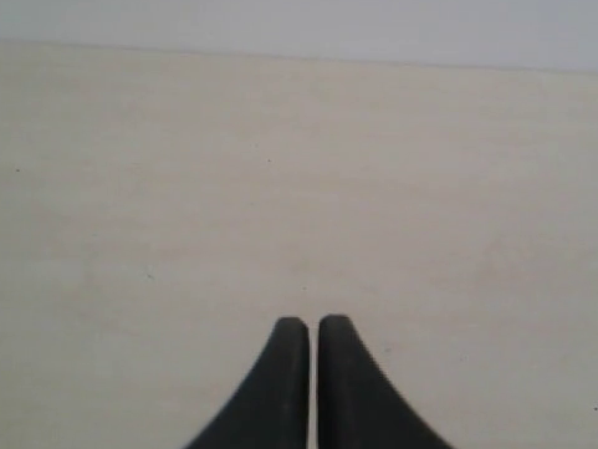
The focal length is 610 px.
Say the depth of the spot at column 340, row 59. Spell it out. sixty-seven centimetres
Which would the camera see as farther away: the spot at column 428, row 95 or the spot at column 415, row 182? the spot at column 428, row 95
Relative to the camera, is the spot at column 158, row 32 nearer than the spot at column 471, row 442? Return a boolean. false
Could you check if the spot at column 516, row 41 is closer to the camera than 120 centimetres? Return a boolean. true
